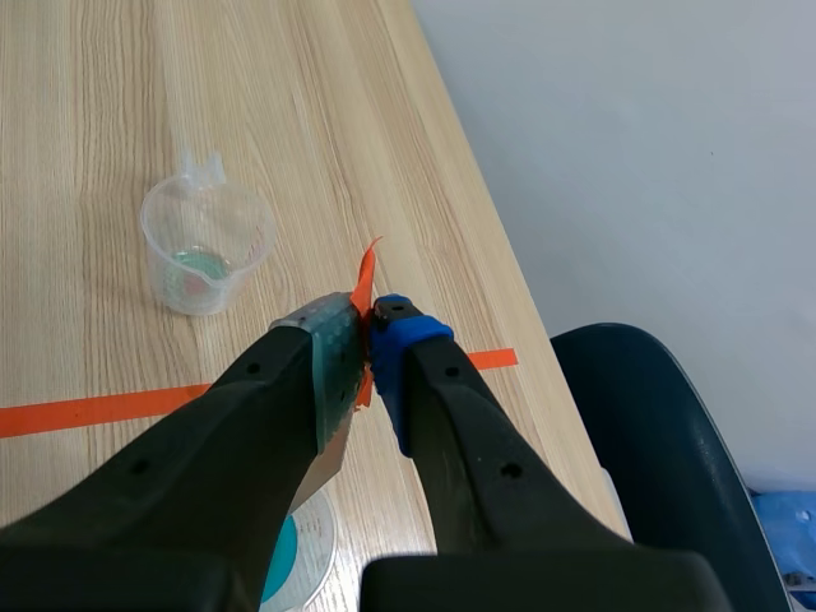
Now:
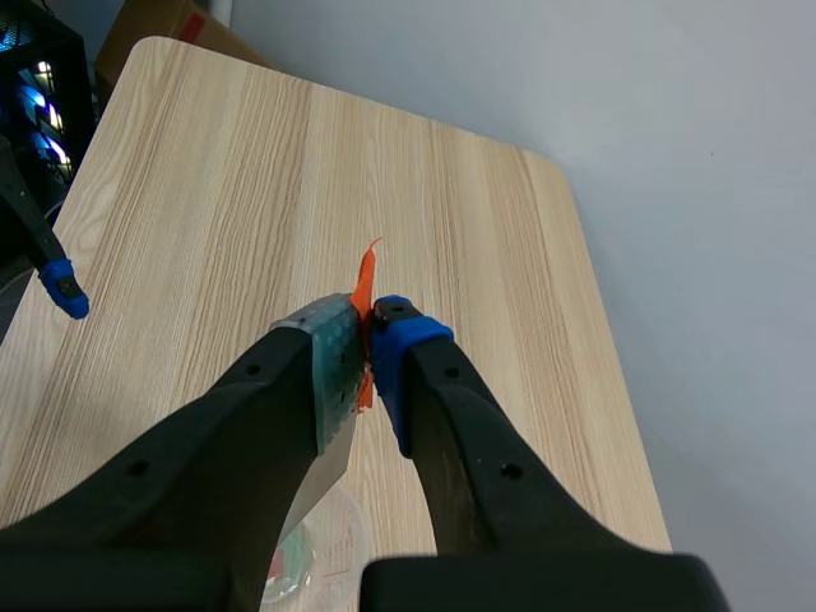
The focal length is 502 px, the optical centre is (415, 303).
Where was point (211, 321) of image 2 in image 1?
[95, 108]
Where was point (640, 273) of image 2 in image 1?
[486, 89]
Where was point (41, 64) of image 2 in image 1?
out of view
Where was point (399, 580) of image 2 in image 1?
on the gripper
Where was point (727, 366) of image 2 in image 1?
[565, 165]
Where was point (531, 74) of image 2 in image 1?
out of view
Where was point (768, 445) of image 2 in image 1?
[603, 230]
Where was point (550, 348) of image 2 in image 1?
[410, 133]
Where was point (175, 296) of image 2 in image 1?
[52, 87]
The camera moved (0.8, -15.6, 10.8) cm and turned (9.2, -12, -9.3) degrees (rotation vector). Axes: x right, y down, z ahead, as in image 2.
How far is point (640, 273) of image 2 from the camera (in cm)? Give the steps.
Same point in image 1: (486, 89)
Lens distortion: small
Corrected for the turn = (486, 89) rotated by (-9.2, 12, 9.3) degrees = (619, 192)
Parallax in y = 192 - 273 = -81 px
Pixels from centre = 192 - 303 = -111 px
Depth = (focal length × move down - pixels from centre × move ahead) / parallax = (502 × (-15.6) - (-111) × 10.8) / (-81) = (-7831.2 - (-1198.8)) / (-81) = -6632.4 / (-81) = 81.9 cm
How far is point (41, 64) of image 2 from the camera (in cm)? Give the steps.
Same point in image 1: out of view, so can't triangulate
Depth ≈ 87.1 cm
